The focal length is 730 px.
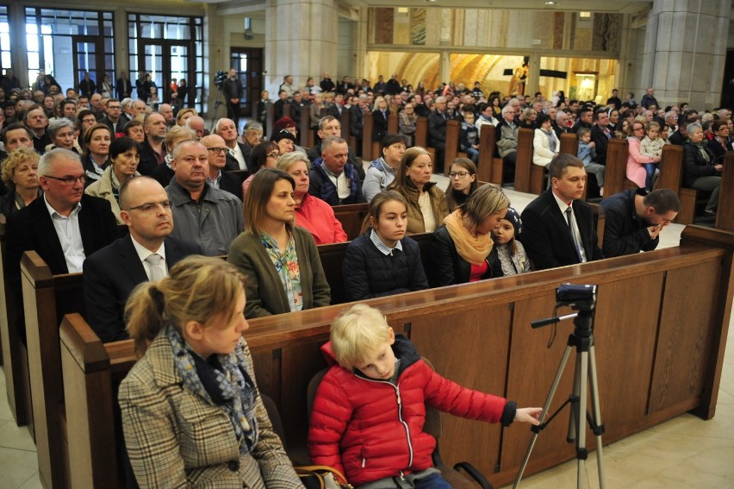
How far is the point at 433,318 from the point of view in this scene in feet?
8.68

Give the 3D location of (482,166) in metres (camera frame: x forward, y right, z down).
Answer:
(10.61, 1.67, -1.13)

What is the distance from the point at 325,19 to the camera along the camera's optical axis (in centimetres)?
1766

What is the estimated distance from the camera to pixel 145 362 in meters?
1.77

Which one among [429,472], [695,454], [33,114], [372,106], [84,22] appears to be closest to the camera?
[429,472]

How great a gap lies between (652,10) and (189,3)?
13096 mm

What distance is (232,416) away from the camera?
1.85 meters

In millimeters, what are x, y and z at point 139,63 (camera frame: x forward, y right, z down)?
(21953, -6855, -5443)

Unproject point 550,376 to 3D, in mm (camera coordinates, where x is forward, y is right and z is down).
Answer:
(3105, 783, 561)

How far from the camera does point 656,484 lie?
10.3 feet

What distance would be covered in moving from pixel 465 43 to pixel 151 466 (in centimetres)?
2252

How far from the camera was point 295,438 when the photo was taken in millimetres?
2410

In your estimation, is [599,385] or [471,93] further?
[471,93]

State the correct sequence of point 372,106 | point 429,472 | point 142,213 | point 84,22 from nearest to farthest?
1. point 429,472
2. point 142,213
3. point 372,106
4. point 84,22

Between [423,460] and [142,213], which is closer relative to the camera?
[423,460]

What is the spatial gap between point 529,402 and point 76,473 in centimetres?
177

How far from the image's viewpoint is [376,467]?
7.15 feet

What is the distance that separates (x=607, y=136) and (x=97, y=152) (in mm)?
7282

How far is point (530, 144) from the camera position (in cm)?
978

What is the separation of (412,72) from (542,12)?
17.3 feet

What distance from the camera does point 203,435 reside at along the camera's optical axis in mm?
1786

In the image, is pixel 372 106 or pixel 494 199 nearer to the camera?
pixel 494 199

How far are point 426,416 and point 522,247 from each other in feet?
5.48
